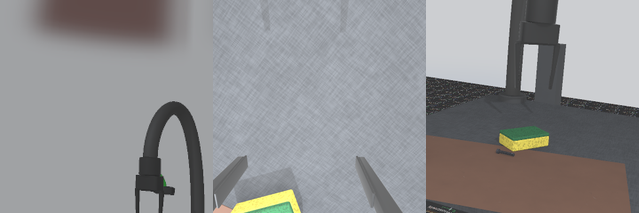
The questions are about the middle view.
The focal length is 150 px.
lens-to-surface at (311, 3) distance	171 millimetres
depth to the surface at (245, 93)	189 millimetres
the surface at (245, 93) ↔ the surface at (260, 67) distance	38 millimetres
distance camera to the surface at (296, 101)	191 millimetres
